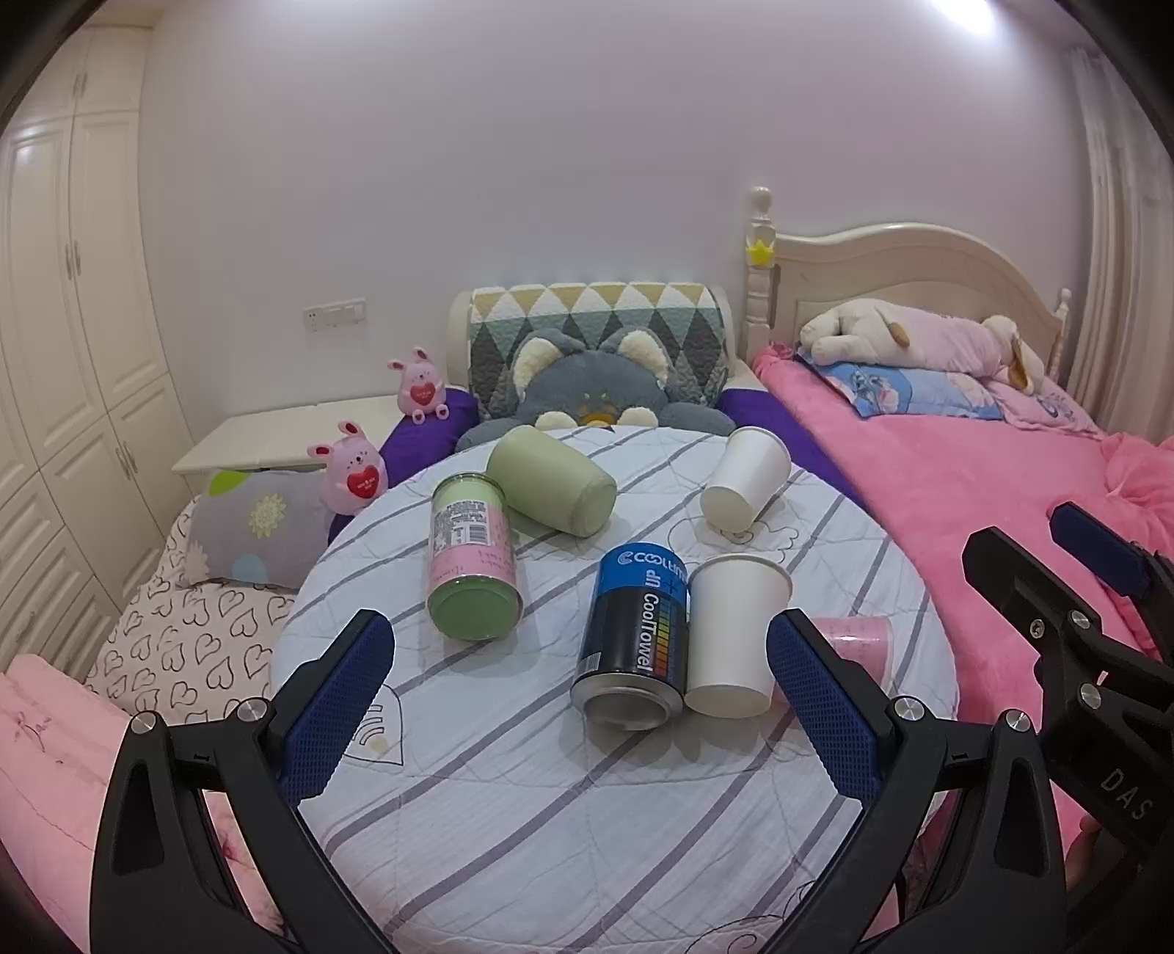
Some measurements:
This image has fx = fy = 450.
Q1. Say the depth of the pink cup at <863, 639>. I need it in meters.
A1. 0.215 m

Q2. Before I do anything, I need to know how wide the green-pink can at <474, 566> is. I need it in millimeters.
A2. 64 mm

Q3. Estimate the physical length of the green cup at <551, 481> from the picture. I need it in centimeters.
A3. 12.1 cm

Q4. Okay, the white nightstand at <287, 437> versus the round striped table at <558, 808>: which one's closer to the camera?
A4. the round striped table

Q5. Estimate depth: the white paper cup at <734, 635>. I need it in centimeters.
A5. 23.8 cm

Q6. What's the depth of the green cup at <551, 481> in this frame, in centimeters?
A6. 38.5 cm

